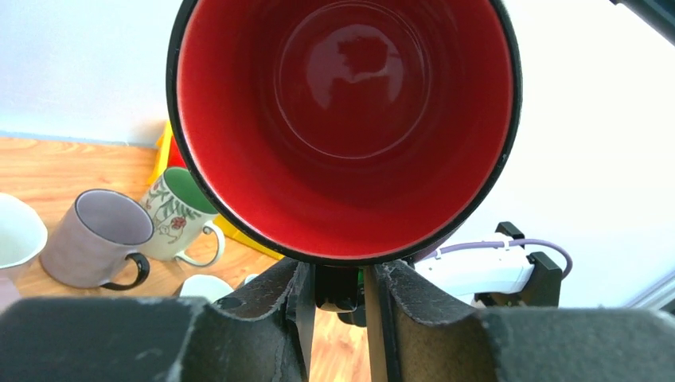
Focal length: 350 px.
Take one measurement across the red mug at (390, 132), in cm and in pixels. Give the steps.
True size ≈ 9.6 cm
Opposite edges: (174, 132), (515, 132)
Size in the image = 515 - 174 = 341 px
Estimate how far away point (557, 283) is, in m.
0.41
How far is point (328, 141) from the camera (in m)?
0.15
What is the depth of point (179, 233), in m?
0.50
